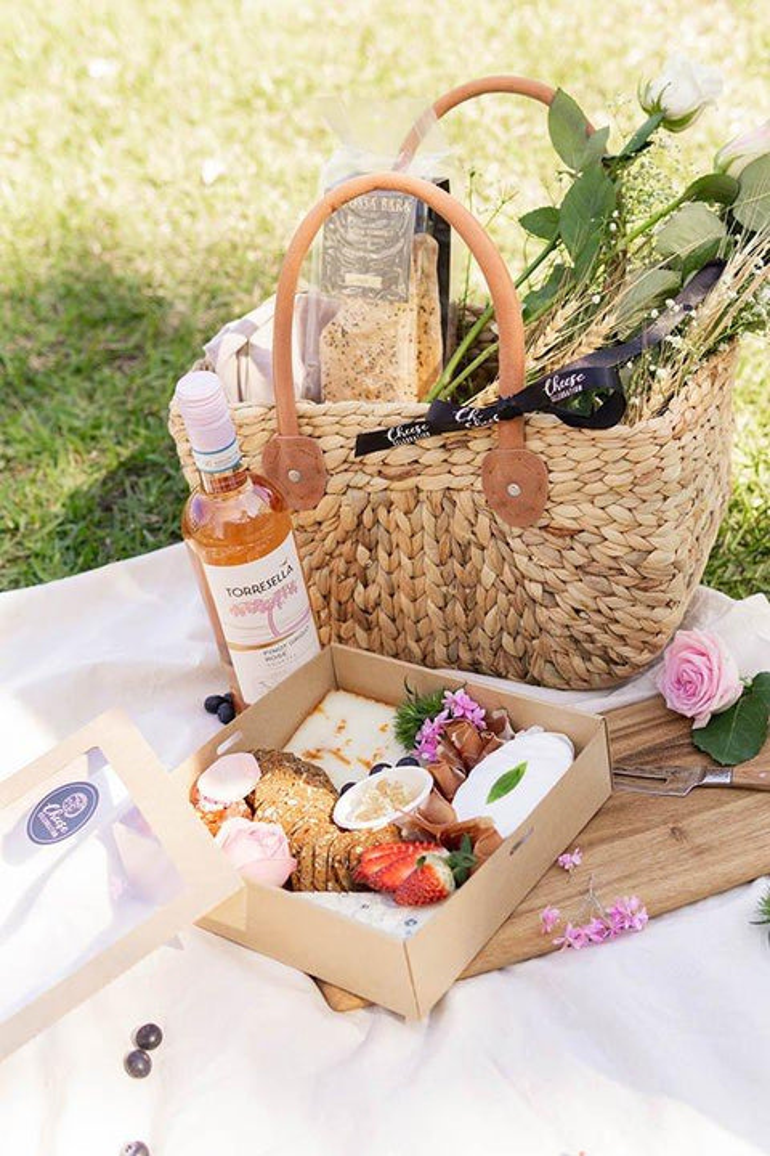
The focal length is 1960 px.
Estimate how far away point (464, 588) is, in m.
1.679
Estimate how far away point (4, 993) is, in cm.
137.7
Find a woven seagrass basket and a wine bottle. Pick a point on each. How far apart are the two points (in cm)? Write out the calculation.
Woven seagrass basket: at (464, 514), depth ≈ 162.8 cm
Wine bottle: at (241, 551), depth ≈ 157.3 cm
Difference across the image ≈ 18.4 cm
Depth difference = 162.8 − 157.3 = 5.5 cm
Total distance = √(difference across the image² + depth difference²) = √(18.4² + 5.5²) = 19.2 cm
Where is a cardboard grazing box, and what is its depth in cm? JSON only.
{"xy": [469, 906], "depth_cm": 140.8}
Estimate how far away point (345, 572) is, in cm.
171.0
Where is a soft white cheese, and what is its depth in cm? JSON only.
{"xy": [347, 736], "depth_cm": 163.8}
